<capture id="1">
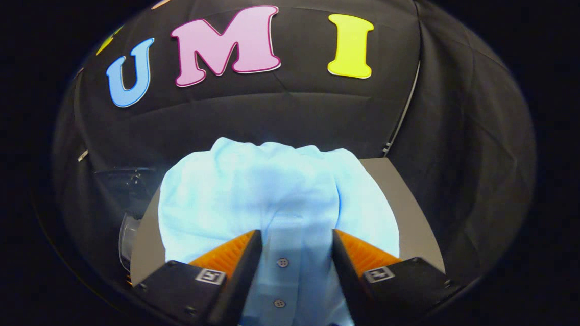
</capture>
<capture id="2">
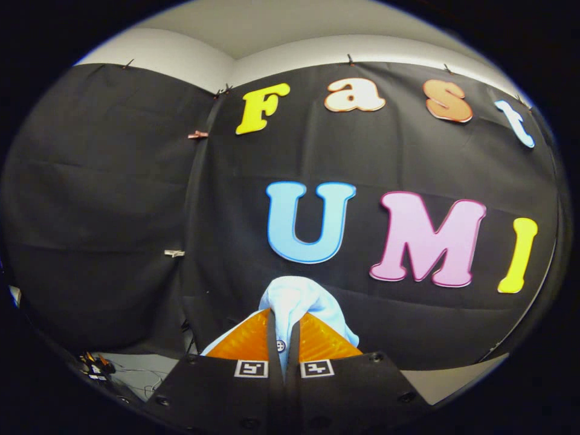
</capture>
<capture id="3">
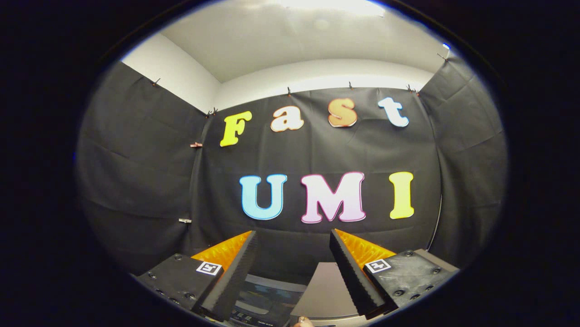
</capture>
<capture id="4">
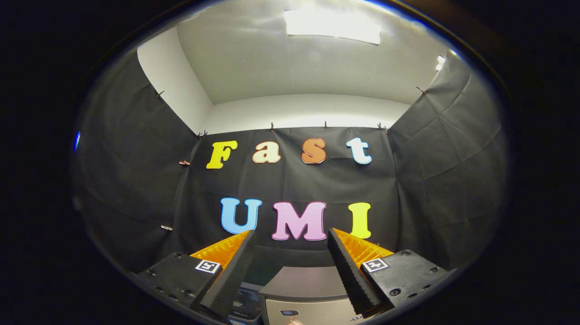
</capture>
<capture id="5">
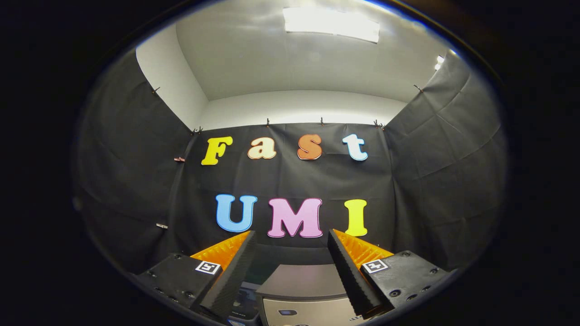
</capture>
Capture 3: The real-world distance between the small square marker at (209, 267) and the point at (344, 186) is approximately 778 millimetres.
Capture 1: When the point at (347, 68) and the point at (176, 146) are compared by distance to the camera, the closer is the point at (347, 68).
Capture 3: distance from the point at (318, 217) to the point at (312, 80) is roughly 1745 millimetres
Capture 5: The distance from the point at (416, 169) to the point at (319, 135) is 853 millimetres.
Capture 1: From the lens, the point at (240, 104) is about 488 millimetres away.
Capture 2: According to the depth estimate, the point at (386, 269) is 531 millimetres from the camera.
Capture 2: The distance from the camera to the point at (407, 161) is 533 millimetres.
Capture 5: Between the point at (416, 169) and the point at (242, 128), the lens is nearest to the point at (416, 169).
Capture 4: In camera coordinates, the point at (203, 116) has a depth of 2073 millimetres.
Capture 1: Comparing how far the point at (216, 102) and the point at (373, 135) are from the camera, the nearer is the point at (216, 102).
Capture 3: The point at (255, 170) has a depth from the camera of 952 millimetres.
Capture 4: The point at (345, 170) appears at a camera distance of 1071 millimetres.
